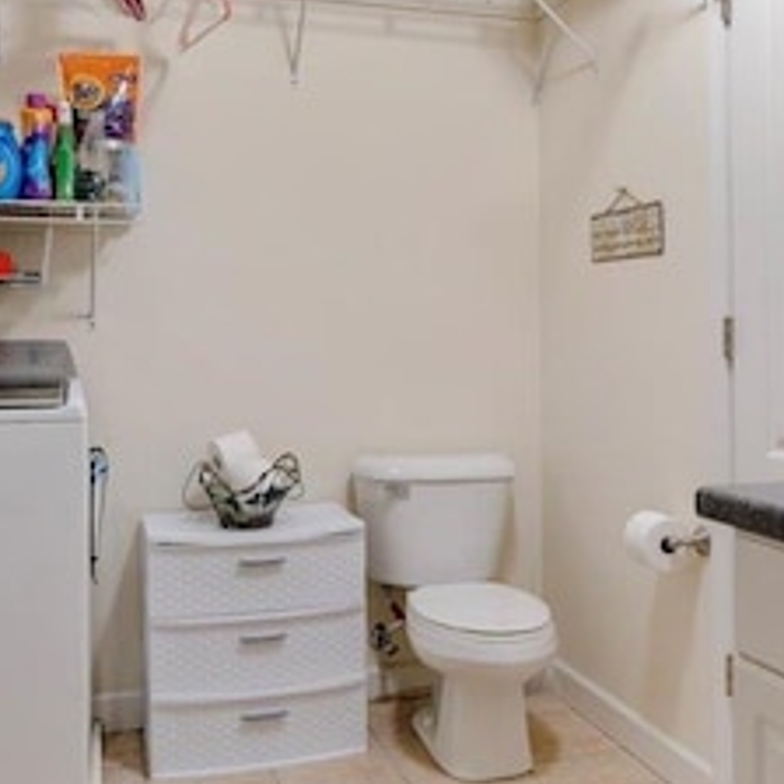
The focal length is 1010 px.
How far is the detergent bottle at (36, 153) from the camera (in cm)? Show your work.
Opposite edges: (39, 92), (37, 201)
Actual size ≈ 27.4 cm
Size in the image = sqrt((39 - 37)^2 + (201 - 92)^2) = 109 px
Distance from the camera = focal length * actual size / size in the image = 1010 * 27.4 / 109 = 253.9 cm
